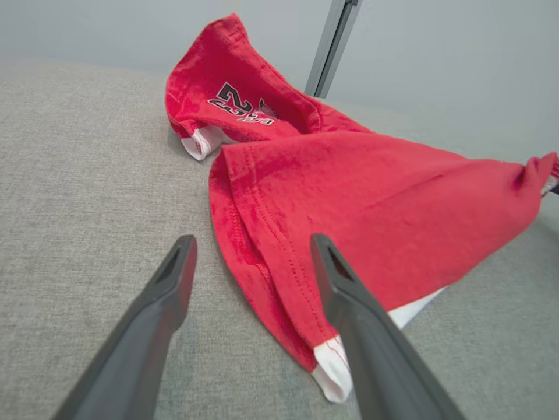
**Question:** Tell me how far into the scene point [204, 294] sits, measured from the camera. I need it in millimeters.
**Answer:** Around 145 mm.

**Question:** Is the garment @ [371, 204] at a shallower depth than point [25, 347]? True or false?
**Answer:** False.

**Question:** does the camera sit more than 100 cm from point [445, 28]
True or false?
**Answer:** False.

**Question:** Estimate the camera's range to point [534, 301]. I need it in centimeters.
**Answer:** 21.0 cm, roughly.

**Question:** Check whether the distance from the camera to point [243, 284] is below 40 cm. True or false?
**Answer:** True.

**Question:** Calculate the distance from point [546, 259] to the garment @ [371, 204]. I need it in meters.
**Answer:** I get 0.192 m.

